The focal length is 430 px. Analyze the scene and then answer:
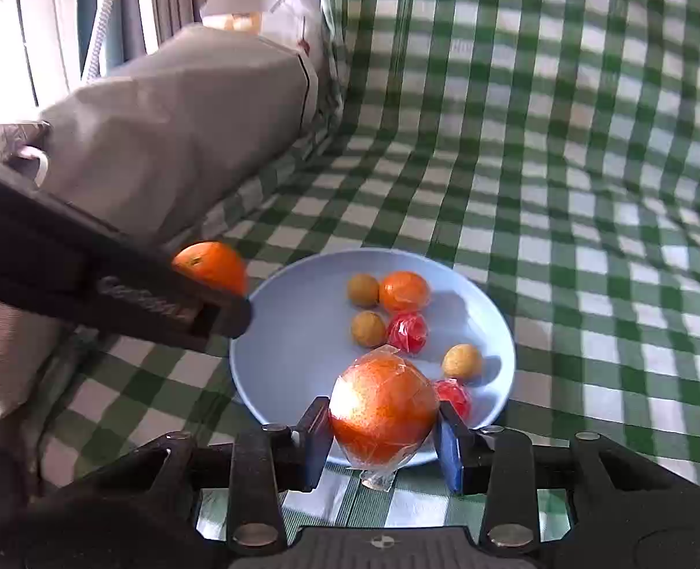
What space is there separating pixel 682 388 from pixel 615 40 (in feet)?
1.504

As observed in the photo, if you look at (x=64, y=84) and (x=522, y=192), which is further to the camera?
(x=64, y=84)

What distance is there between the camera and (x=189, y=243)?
1.317 feet

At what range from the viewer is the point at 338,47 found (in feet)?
1.819

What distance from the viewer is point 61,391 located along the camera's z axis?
267 millimetres

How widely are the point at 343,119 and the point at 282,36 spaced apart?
0.154m

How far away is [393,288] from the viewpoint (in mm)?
330

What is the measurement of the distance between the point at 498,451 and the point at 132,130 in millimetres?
376

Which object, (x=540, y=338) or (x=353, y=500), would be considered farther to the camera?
(x=540, y=338)

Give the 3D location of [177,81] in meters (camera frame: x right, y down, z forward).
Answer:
(-0.174, -0.202, 0.373)

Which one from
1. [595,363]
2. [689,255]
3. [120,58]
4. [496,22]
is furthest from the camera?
[120,58]

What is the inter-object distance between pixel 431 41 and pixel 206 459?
2.033 ft

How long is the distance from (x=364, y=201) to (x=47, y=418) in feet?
1.239

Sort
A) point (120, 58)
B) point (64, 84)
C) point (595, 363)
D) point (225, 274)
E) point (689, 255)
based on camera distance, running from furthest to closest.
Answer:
1. point (64, 84)
2. point (120, 58)
3. point (689, 255)
4. point (595, 363)
5. point (225, 274)

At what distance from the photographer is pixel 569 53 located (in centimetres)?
47.7

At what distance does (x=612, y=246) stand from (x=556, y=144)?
19.9cm

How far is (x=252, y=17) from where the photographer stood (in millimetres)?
585

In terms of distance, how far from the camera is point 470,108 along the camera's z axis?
563mm

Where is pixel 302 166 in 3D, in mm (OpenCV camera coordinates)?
(-61, -149, 532)

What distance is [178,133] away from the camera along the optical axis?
14.44 inches

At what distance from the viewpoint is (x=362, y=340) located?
1.016ft

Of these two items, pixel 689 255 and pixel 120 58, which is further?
pixel 120 58

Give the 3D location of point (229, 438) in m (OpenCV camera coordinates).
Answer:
(-0.079, 0.098, 0.261)
